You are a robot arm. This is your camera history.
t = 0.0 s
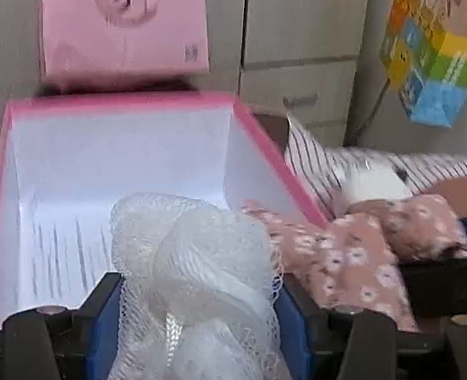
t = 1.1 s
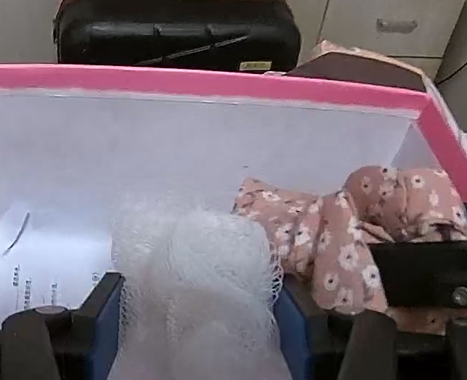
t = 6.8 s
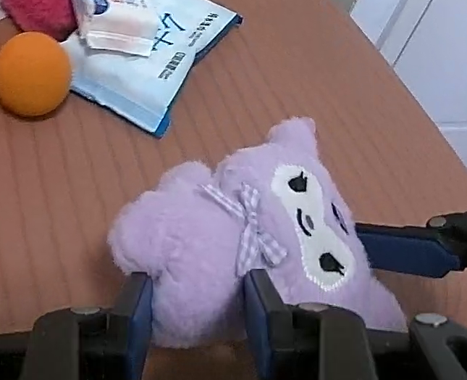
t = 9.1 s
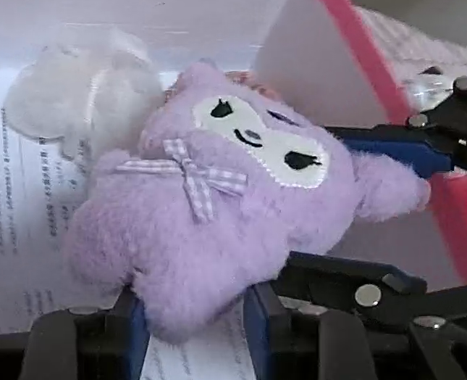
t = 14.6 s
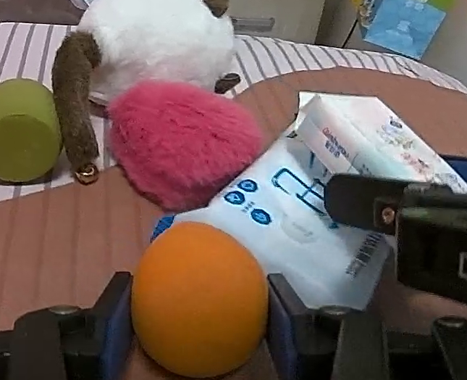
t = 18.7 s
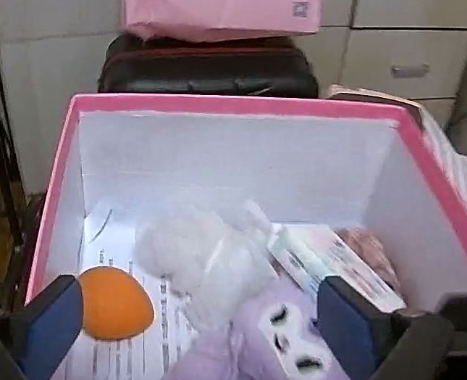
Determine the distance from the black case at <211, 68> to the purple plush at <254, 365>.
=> Around 63.9 centimetres.
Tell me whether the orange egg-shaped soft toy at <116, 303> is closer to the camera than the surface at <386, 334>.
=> no
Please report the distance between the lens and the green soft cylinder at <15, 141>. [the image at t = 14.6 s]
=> Depth: 19.8 centimetres.
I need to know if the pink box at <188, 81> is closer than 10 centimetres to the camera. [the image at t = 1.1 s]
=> no
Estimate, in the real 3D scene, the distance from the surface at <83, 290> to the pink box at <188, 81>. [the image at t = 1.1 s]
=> The distance is about 11.3 centimetres.
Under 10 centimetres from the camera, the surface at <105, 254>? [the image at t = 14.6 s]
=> no
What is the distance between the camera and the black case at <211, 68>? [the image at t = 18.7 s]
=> 83.6 centimetres or so.
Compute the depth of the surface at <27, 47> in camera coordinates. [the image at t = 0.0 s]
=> 102.1 centimetres from the camera.
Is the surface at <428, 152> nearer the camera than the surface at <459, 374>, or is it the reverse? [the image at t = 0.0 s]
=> The nearer one is the surface at <459, 374>.
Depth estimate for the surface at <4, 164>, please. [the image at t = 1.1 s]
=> Somewhere near 23.2 centimetres.
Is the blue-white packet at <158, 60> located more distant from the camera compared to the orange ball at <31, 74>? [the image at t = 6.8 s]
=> yes
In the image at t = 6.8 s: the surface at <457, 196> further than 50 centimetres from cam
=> no
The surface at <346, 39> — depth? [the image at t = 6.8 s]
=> Close to 41.4 centimetres.
